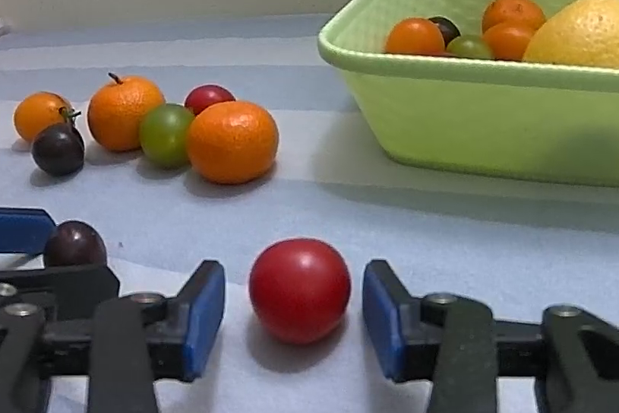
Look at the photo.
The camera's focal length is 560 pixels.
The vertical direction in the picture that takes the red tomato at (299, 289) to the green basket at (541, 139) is up.
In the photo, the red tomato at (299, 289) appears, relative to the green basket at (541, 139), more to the left.
